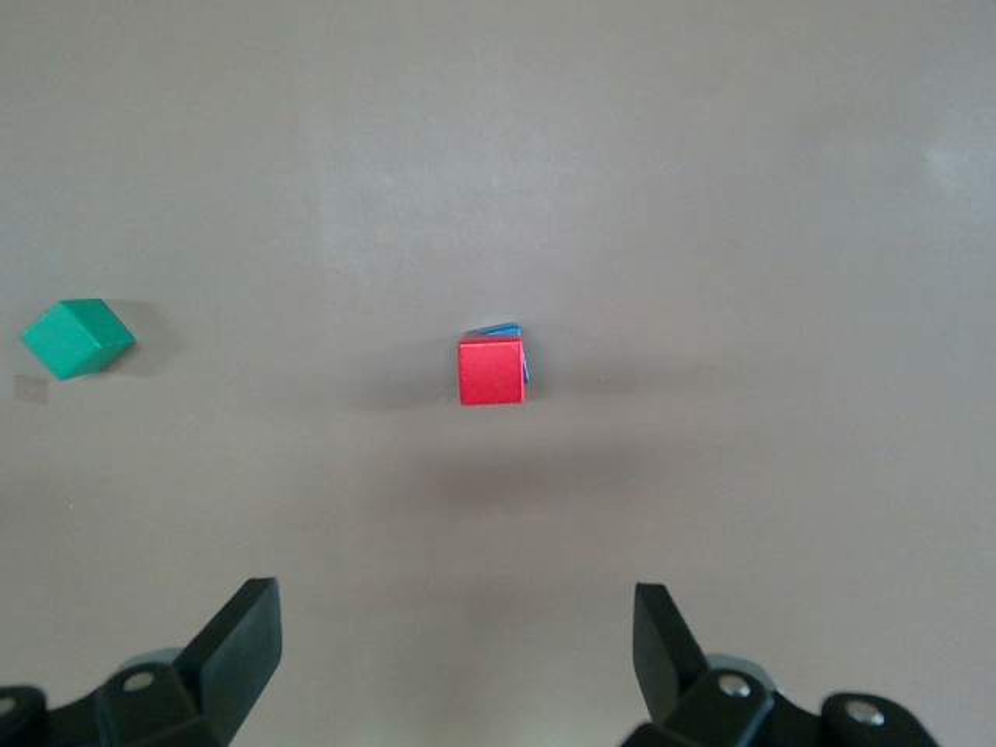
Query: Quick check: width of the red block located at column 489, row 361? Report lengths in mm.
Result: roughly 48 mm
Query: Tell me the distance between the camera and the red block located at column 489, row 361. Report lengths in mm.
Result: Estimated at 450 mm.
